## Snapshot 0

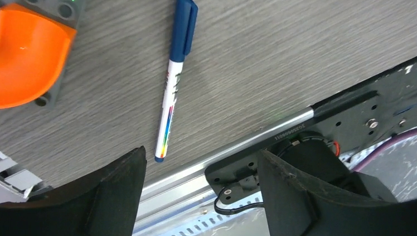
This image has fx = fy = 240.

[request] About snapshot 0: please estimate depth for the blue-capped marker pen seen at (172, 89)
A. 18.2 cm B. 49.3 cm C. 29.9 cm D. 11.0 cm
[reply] A. 18.2 cm
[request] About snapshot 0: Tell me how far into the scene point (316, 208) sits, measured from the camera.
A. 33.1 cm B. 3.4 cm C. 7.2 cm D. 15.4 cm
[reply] C. 7.2 cm
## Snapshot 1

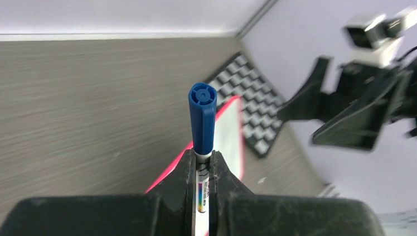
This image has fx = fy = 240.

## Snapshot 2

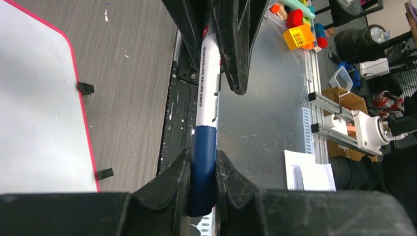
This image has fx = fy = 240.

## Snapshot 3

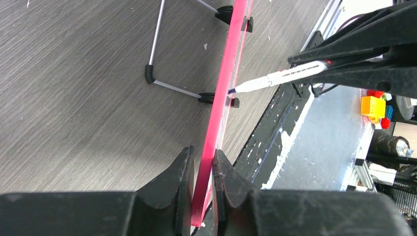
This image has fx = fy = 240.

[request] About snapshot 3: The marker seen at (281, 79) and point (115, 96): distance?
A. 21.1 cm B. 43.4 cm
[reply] A. 21.1 cm
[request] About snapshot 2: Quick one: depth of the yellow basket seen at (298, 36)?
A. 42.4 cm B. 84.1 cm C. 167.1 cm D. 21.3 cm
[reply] B. 84.1 cm
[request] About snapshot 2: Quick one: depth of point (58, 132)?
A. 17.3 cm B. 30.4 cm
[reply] B. 30.4 cm
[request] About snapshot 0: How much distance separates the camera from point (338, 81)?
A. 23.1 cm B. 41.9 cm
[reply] A. 23.1 cm
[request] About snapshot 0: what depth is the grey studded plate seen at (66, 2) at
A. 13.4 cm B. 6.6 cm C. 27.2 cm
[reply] A. 13.4 cm
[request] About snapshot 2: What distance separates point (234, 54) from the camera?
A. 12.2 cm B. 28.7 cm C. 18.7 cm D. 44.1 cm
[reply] A. 12.2 cm
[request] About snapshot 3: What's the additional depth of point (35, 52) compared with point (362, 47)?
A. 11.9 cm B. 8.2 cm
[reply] B. 8.2 cm
